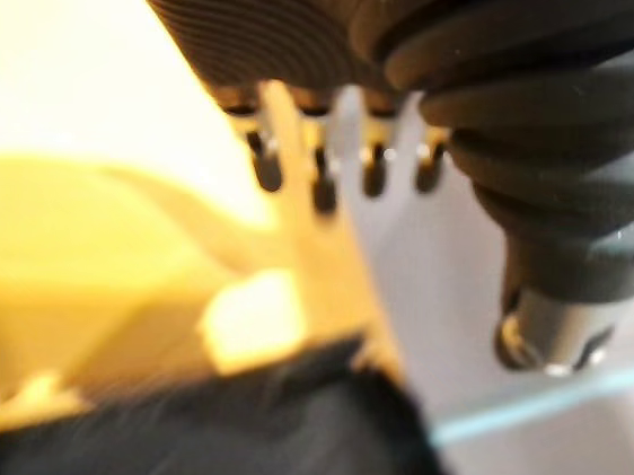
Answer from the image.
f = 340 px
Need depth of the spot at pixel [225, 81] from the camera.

10.0 cm from the camera.

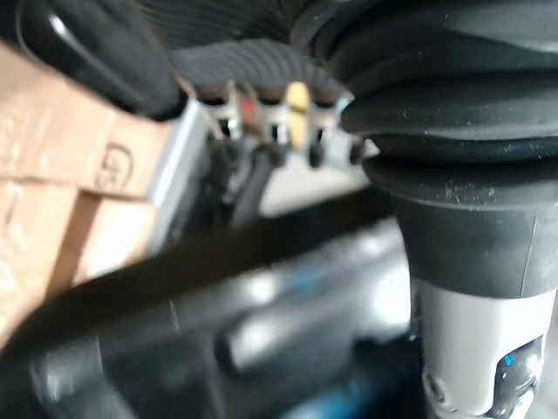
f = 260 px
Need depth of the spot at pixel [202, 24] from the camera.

7.5 cm from the camera.

